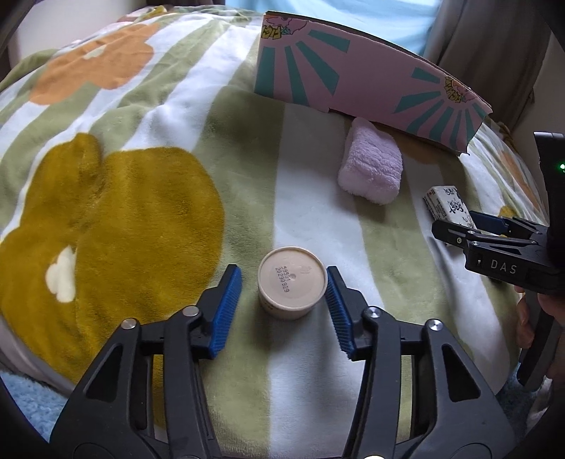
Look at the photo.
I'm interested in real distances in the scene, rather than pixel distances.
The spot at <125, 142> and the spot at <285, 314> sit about 0.204 metres from each other.
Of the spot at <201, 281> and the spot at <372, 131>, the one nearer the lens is the spot at <201, 281>.
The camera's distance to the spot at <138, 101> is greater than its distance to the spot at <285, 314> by 0.090 metres.
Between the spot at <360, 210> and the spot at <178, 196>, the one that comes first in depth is the spot at <178, 196>.
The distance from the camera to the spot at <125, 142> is 0.161 metres.
